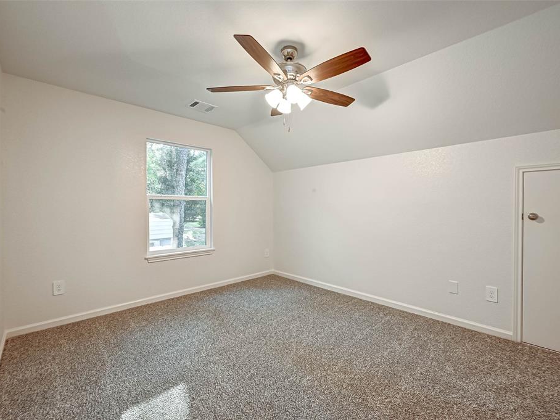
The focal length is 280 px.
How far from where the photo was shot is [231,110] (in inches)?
133

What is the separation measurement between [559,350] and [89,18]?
13.7 feet

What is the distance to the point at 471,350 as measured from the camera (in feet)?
7.03

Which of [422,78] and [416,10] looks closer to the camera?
[416,10]

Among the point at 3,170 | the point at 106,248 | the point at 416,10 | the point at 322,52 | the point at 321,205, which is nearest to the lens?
the point at 416,10

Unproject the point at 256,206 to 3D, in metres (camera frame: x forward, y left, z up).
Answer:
(4.53, 0.37, 0.06)

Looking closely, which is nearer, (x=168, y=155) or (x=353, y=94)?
(x=353, y=94)

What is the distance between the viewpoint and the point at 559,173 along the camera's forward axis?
2.10m

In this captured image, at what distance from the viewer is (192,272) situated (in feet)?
12.4

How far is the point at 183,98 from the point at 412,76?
7.52 feet

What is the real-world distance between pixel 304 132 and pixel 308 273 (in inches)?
81.2

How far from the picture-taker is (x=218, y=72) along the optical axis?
95.8 inches

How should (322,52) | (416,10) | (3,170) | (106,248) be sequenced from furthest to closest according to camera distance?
(106,248) → (3,170) → (322,52) → (416,10)

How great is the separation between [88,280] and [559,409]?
391 centimetres

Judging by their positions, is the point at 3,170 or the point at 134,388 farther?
the point at 3,170

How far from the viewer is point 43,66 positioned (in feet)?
8.02

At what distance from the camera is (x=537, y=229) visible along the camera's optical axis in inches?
86.6

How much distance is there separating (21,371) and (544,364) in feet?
12.3

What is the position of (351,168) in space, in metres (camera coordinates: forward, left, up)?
(3.59, -0.95, 0.55)

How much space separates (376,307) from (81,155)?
3.59 meters

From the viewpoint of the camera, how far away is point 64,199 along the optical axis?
2874 millimetres

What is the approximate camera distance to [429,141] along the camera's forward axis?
2.76 metres

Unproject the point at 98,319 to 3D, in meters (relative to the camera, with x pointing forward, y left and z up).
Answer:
(2.94, 1.85, -1.13)
